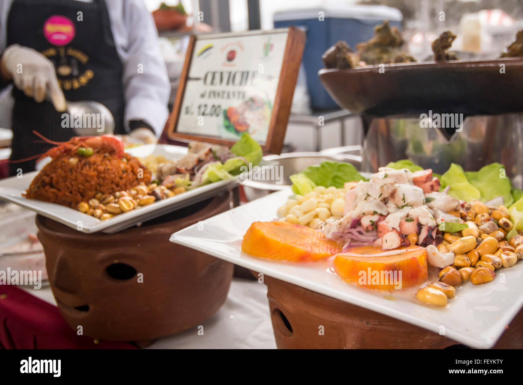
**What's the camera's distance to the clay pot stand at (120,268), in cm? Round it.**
70

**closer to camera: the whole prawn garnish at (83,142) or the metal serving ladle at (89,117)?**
whole prawn garnish

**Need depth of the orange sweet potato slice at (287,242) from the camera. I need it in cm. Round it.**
57

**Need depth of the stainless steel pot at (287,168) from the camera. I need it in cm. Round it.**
87

